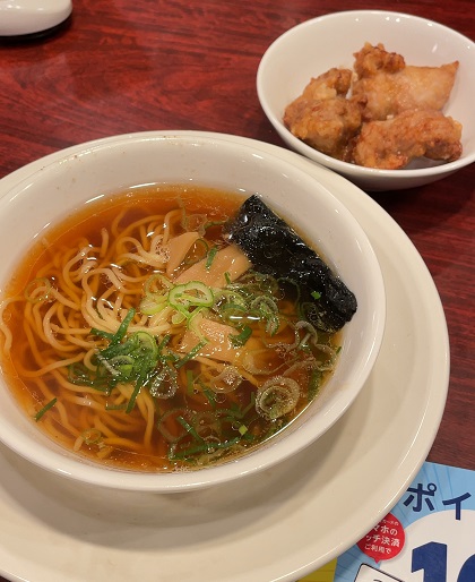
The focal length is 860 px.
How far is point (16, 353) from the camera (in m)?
0.364
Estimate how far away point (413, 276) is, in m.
0.374
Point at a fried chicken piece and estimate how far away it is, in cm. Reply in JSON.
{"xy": [407, 139], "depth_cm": 43.5}
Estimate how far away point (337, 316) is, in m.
0.359
